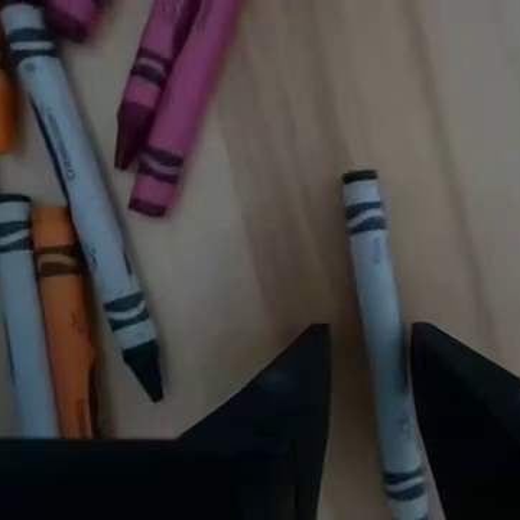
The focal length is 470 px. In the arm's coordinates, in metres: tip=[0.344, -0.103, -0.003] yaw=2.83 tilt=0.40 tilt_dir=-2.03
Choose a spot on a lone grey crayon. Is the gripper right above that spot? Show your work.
Lone grey crayon: at (369, 275)
Going straight down, the gripper lands at: (372, 342)
Gap right in the picture ~ -0.001 m
Gap up in the picture ~ 0.016 m
Picture right, in the arm's axes = (cos(yaw), sin(yaw)) = (cos(2.83), sin(2.83)) = (-0.952, 0.307)
Picture up, in the arm's axes = (-sin(yaw), cos(yaw)) = (-0.307, -0.952)
Move = gap right * picture right + gap up * picture up = -0.001 * (-0.952, 0.307) + 0.016 * (-0.307, -0.952) = (-0.004, -0.016) m
Target = tip + move = (0.344, -0.103) + (-0.004, -0.016) = (0.340, -0.119) m
Length of the move = sqrt((-0.004)**2 + (-0.016)**2) = 0.016 m
Lined up (within 0.02 m)? 0.016 < 0.02, so yes
